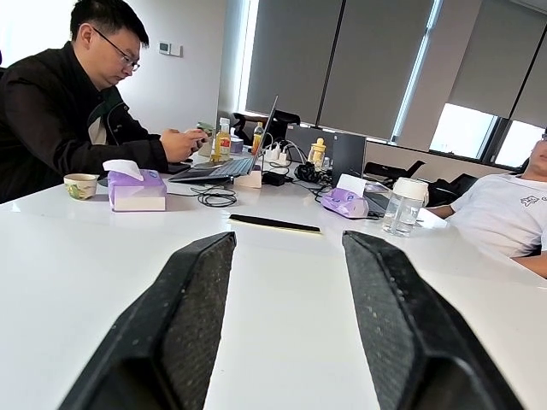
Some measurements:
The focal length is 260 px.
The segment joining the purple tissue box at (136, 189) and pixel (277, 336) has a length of 41 cm.
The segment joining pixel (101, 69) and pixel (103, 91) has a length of 8 cm.
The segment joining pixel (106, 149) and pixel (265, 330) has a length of 66 cm.
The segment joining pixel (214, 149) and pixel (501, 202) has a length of 118 cm.
